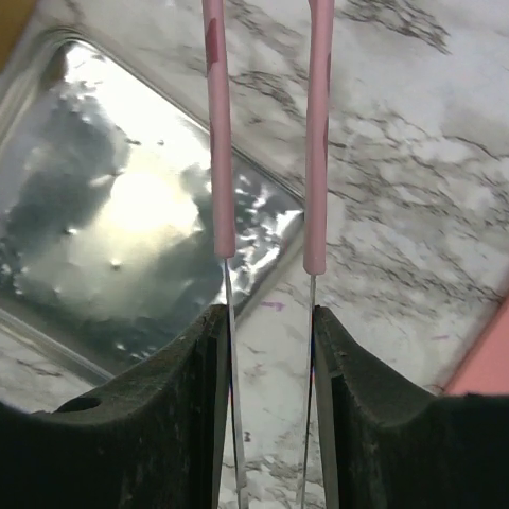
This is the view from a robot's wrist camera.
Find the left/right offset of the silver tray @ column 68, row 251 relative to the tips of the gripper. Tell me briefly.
It comes to 13.1 centimetres to the left.
